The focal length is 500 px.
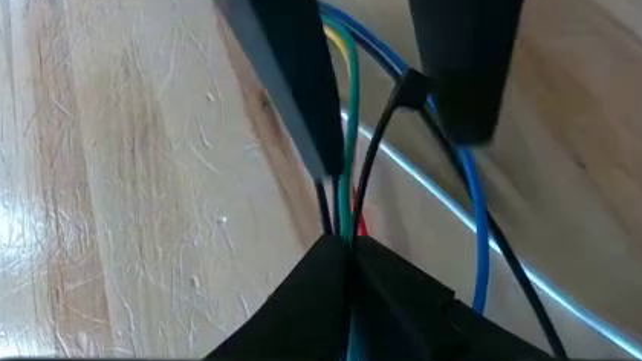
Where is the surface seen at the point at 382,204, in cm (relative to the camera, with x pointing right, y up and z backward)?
(1.7, -0.7, -13.9)

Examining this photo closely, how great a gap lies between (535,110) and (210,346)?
0.113 m

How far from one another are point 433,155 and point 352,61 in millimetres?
43

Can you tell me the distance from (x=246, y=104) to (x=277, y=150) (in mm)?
25

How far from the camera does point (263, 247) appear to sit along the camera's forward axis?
15.2 cm

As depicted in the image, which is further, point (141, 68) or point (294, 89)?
point (141, 68)

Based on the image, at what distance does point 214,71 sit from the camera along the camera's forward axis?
18.9 cm

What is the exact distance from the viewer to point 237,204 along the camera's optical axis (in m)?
0.162

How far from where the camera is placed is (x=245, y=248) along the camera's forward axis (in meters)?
0.155

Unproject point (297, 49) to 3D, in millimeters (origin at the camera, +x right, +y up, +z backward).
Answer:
(-4, 21, -80)

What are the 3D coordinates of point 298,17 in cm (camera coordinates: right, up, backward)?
(-0.4, 2.6, -7.8)

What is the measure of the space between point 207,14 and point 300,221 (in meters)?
0.106

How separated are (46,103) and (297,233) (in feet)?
0.552

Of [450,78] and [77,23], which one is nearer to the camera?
[450,78]

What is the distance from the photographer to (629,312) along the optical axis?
105 millimetres

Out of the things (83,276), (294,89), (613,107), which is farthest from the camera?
(83,276)

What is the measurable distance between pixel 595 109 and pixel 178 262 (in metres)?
0.130

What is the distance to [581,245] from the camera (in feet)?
0.372

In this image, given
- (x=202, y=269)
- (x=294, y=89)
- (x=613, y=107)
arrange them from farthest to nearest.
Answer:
(x=202, y=269) → (x=613, y=107) → (x=294, y=89)

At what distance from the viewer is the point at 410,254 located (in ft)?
0.428

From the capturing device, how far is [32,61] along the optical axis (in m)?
0.261

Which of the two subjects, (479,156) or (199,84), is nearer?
(479,156)

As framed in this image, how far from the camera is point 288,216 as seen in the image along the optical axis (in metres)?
0.152
